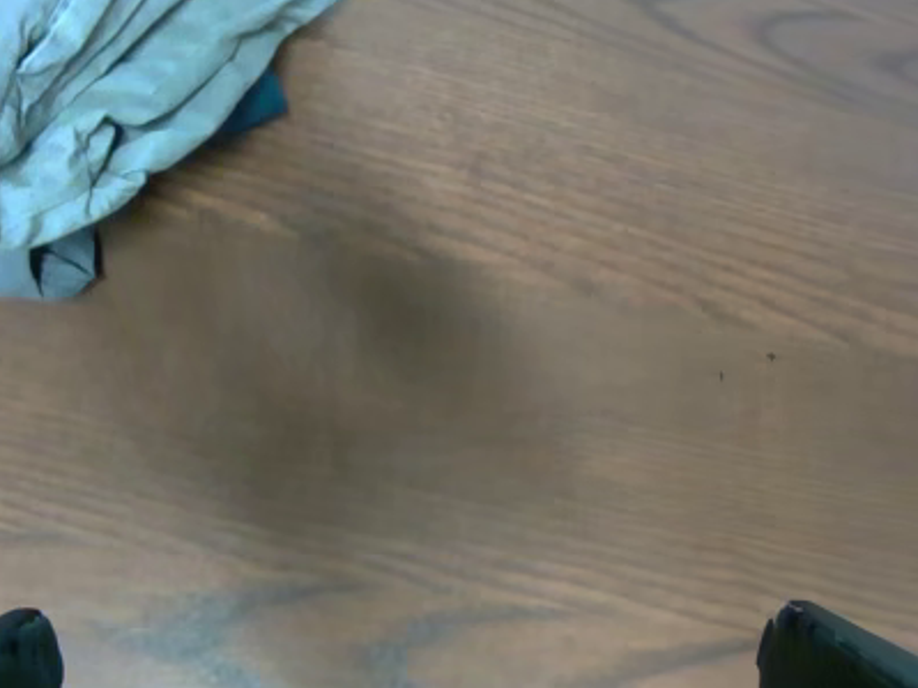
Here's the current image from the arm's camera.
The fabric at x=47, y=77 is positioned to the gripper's left.
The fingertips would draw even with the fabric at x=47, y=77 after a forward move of 268 millimetres.
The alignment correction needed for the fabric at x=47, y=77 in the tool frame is 155 millimetres left and 50 millimetres up.
